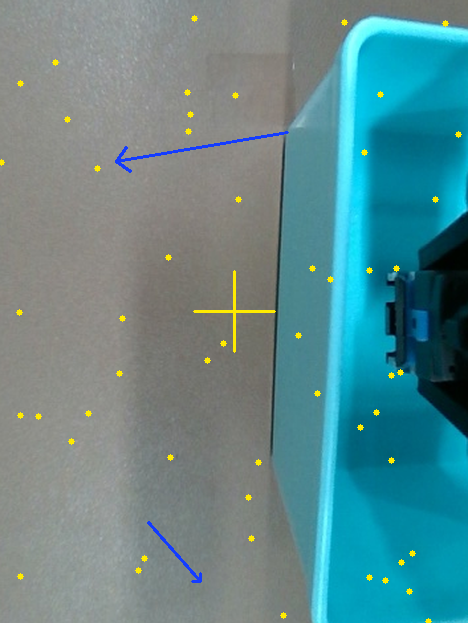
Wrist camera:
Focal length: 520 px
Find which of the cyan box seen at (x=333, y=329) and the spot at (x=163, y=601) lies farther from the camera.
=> the spot at (x=163, y=601)
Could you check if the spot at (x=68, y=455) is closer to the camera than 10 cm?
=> no
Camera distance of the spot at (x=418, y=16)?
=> It's about 18.3 cm away.
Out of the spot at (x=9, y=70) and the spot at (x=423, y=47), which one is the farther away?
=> I think the spot at (x=9, y=70).
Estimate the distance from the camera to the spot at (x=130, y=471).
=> Approximately 18.9 cm.
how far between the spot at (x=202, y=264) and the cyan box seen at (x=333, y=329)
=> That's roughly 7.3 cm.
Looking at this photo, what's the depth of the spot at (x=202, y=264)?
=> About 18.3 cm.
